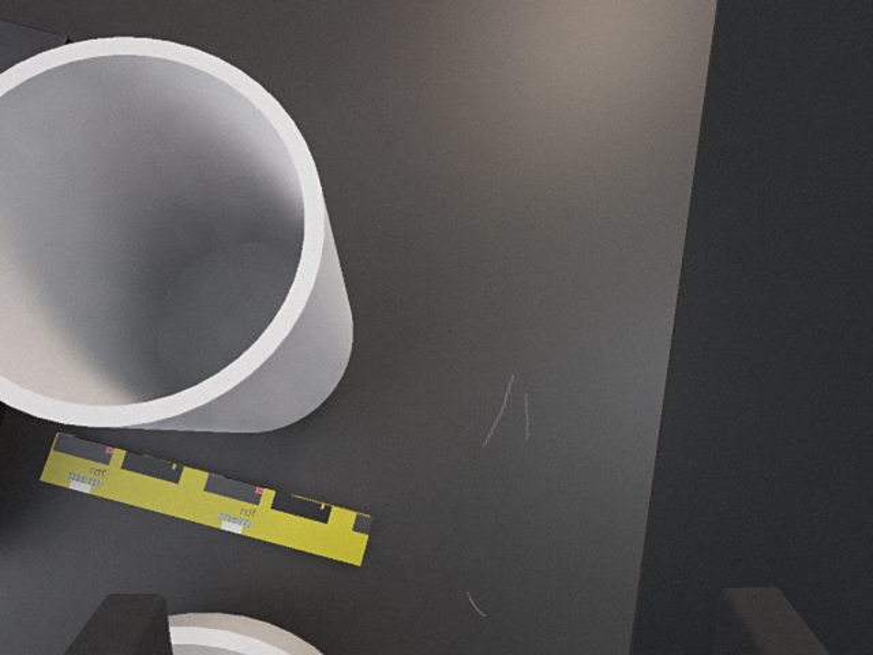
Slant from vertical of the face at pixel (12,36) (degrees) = 90
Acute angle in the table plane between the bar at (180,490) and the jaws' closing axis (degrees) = 16
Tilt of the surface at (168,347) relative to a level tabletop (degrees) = 0
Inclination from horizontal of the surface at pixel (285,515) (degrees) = 0
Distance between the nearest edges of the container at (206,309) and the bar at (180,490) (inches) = 0.6
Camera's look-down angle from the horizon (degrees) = 79
